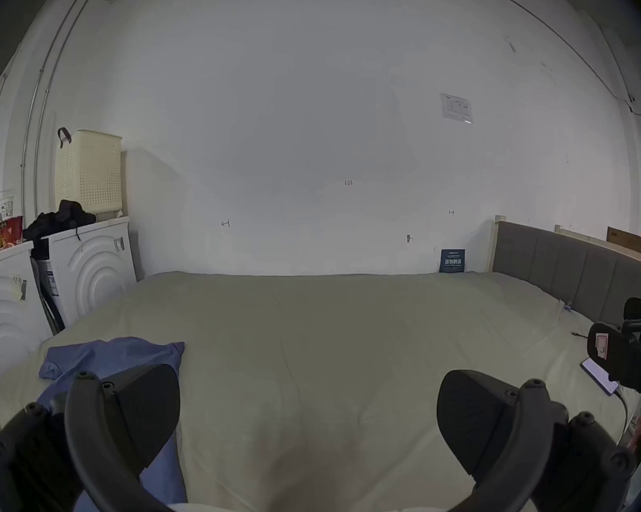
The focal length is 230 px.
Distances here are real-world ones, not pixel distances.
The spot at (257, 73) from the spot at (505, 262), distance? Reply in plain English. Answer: In the real scene, the spot at (257, 73) and the spot at (505, 262) are separated by 1712 millimetres, point to point.
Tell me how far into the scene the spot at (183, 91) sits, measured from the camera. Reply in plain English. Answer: From the lens, the spot at (183, 91) is about 953 millimetres away.
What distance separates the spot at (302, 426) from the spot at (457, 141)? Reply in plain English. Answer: The spot at (457, 141) lies at a distance from the spot at (302, 426) of about 1467 millimetres.
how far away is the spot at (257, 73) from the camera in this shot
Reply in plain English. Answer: The scene depth at the spot at (257, 73) is 961 millimetres.
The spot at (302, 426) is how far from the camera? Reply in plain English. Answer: The estimated depth of the spot at (302, 426) from the camera is 324 millimetres.
